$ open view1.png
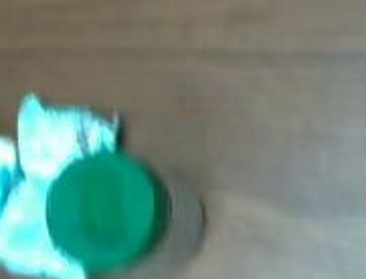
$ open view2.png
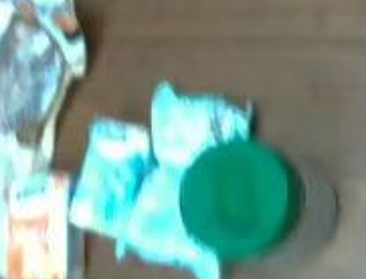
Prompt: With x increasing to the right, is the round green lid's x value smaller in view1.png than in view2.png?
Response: yes

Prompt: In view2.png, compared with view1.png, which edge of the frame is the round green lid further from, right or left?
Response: left

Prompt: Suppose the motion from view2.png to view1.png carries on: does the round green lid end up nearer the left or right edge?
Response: left

